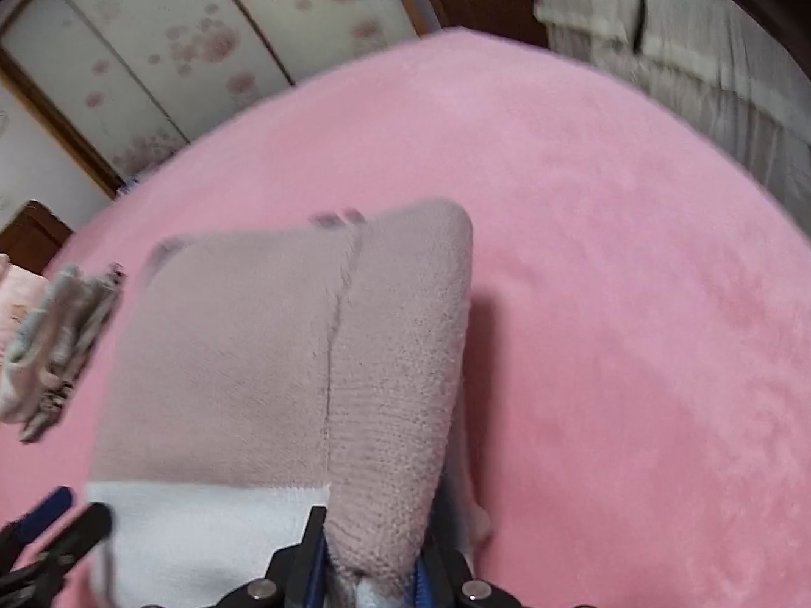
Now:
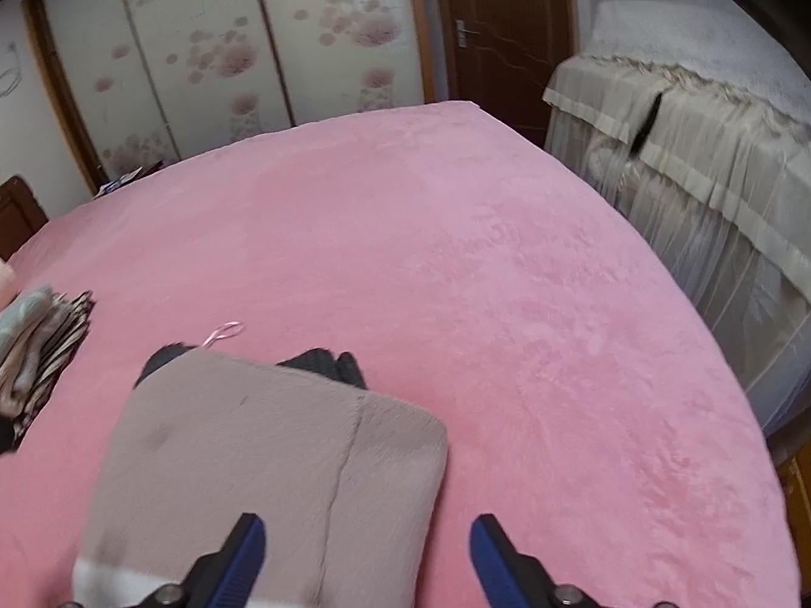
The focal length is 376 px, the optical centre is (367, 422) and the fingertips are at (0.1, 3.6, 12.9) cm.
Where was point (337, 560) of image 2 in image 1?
[343, 407]
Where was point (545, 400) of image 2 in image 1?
[585, 229]
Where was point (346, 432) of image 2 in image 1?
[344, 252]
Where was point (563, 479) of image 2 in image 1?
[623, 299]
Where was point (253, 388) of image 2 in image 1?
[248, 254]
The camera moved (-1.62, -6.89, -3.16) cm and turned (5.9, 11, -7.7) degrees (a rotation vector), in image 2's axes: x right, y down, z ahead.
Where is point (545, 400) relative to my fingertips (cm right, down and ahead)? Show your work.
Match in image 1: (585, 229)
Lens distortion: too large to triangulate
Estimated depth ≈ 25.5 cm
Right of the camera ≈ 13.1 cm
Down from the camera ≈ -1.6 cm
Offset = (right, down, depth) - fingertips = (13.1, -1.6, 25.5) - (0.1, 3.6, 12.9) = (13.0, -5.2, 12.6) cm
Would closing now pinch that exact spot? no
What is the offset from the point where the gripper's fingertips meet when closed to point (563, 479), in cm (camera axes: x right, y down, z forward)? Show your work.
Match in image 1: (623, 299)
Lens distortion: too large to triangulate
Estimated depth ≈ 22.2 cm
Right of the camera ≈ 12.9 cm
Down from the camera ≈ 3.8 cm
Offset = (right, down, depth) - fingertips = (12.9, 3.8, 22.2) - (0.1, 3.6, 12.9) = (12.8, 0.2, 9.3) cm
Would closing now pinch that exact spot? no
